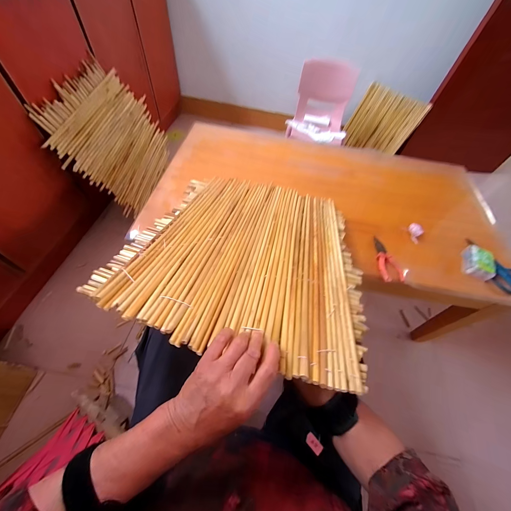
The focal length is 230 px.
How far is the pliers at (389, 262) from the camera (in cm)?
60.5
